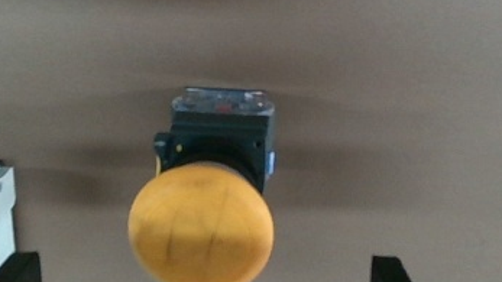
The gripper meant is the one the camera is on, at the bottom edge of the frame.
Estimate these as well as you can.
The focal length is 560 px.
To center the yellow cap at (201, 224) on the tool axis, the gripper moves 1 mm to the left and 21 mm up.
